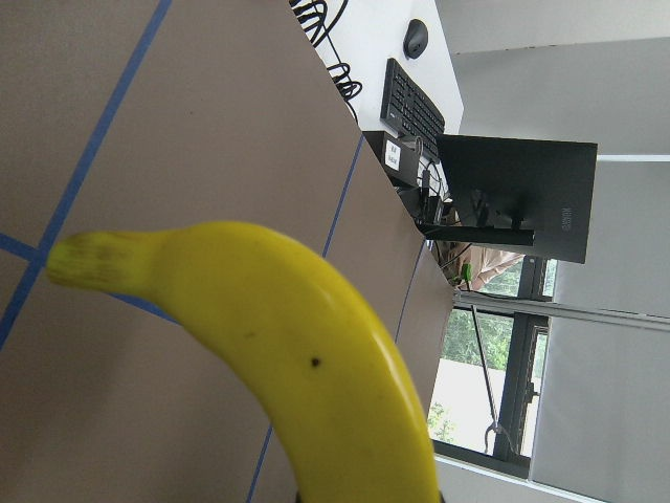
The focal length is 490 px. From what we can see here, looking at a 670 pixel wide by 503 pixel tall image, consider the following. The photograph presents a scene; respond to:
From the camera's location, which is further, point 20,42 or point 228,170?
point 228,170

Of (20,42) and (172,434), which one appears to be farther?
(172,434)

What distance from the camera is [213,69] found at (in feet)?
1.625

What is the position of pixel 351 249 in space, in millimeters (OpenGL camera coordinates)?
(27, 6, -819)

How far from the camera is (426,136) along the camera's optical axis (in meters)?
1.364

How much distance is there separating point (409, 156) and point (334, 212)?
44.4cm

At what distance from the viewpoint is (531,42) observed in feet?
7.145

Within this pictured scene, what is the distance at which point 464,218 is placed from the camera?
1.297 metres

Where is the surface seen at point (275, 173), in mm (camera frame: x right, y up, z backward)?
(-74, 100, -608)

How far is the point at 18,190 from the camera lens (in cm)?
34.2

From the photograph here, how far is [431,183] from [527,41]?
119.4cm

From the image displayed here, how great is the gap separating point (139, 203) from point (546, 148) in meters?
0.815

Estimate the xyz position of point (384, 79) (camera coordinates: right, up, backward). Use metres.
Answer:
(0.113, 0.398, -1.109)

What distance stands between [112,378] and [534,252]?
1.180 meters

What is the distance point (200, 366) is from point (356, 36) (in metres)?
0.731

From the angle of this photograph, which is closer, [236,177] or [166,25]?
[166,25]

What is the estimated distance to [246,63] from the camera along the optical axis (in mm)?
539

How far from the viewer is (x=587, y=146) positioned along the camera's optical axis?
3.031ft

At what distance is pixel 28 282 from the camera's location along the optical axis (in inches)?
14.01

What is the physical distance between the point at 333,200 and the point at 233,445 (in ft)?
1.217

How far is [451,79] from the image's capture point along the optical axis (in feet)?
5.197

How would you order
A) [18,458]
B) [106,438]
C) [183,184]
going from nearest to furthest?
1. [18,458]
2. [106,438]
3. [183,184]

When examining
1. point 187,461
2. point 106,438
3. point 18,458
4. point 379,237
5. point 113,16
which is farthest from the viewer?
point 379,237
